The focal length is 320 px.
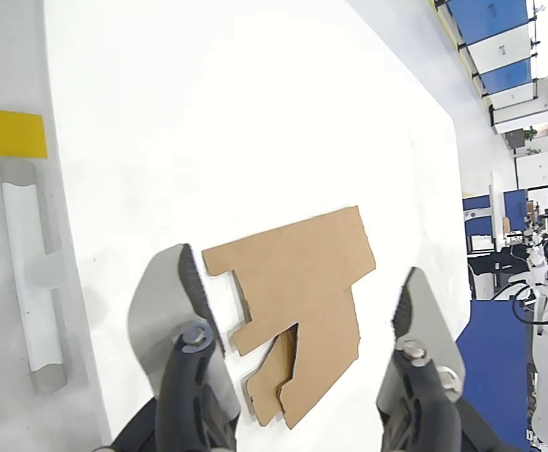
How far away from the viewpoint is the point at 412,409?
0.069 metres

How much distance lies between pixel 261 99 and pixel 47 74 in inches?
6.15

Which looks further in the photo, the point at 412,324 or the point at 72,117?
the point at 72,117

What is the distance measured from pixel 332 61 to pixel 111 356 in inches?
14.92

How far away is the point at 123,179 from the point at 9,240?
0.669 metres

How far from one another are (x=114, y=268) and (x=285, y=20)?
0.936 ft

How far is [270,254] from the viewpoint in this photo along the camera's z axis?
0.849ft

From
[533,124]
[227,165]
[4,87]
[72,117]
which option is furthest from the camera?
[533,124]

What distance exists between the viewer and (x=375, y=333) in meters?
0.389

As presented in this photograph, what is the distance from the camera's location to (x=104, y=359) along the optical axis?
160 mm

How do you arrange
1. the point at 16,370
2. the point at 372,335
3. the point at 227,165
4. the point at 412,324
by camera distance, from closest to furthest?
the point at 412,324 → the point at 227,165 → the point at 372,335 → the point at 16,370

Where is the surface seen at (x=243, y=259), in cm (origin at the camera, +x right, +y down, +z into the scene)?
(-2.3, 2.5, 23.7)

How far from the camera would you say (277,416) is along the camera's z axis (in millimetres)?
238

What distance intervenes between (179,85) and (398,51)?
123.75 inches

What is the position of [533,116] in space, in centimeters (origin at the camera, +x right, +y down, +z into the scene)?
(499.1, -218.2, 577.3)

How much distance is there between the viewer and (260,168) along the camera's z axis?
26.9 cm

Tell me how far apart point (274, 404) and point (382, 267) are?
259mm

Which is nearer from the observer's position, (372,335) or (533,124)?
(372,335)

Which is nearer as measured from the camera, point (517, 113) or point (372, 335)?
point (372, 335)

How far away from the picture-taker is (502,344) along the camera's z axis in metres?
1.075

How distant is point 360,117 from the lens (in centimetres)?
43.2

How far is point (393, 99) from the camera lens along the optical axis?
538mm

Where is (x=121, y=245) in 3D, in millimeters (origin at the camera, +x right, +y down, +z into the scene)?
(-82, 11, 177)
